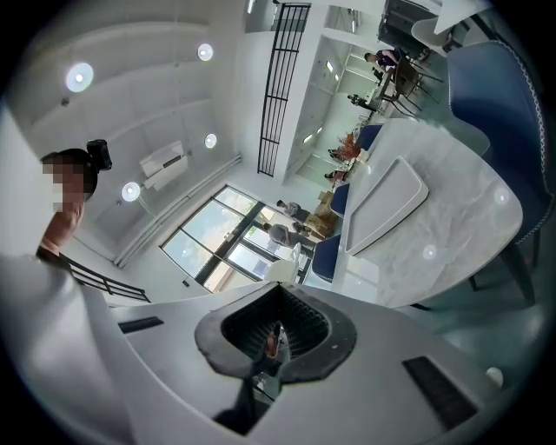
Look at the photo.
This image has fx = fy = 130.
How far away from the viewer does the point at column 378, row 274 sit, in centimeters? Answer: Approximately 29.5 cm.
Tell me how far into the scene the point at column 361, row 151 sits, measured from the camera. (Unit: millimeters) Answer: Approximately 818 mm.
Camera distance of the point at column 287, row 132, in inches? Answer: Approximately 149.4 in.
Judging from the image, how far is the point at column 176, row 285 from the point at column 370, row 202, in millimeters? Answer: Approximately 4136 mm.
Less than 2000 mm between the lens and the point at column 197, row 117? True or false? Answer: False.
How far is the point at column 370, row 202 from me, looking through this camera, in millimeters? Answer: Approximately 514 mm.
